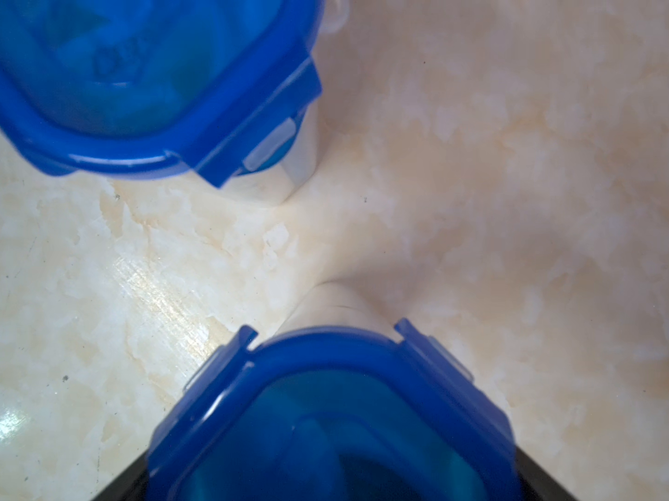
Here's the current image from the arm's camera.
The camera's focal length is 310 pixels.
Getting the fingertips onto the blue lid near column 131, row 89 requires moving two inches left, four inches up and zero inches forward.
